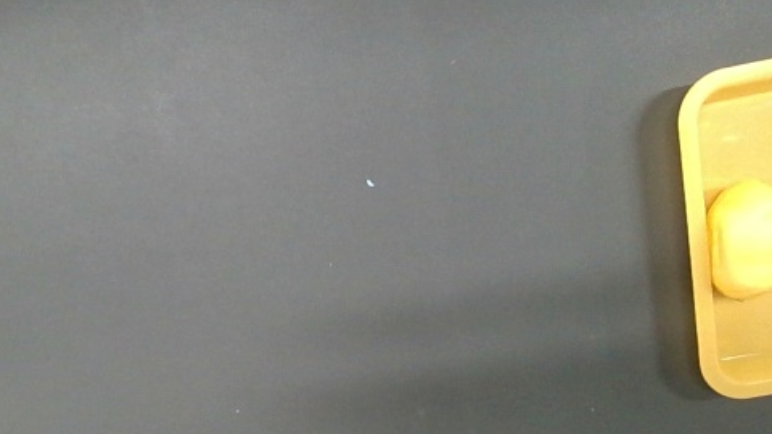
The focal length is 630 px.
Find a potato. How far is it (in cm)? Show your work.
Pixel: (750, 238)
Endpoints: (747, 180), (756, 294)
Apparent span = √((756 − 747)² + (294 − 180)²) = 114 px
True span ≈ 8.9 cm
Depth = focal length × true span / apparent span = 630 × 8.9 / 114 = 49.2 cm
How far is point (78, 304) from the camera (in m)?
0.54
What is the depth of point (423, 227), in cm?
51.8
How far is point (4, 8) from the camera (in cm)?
49.7
